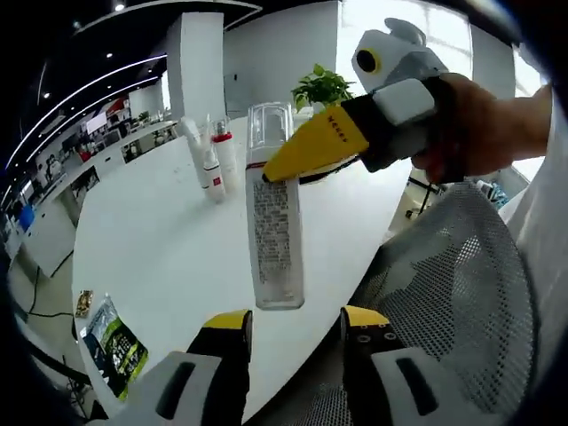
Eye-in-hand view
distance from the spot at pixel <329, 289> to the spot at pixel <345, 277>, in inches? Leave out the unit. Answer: 1.2
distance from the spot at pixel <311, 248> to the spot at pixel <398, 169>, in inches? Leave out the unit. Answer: 17.7
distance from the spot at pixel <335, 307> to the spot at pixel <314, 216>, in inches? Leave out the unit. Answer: 6.8
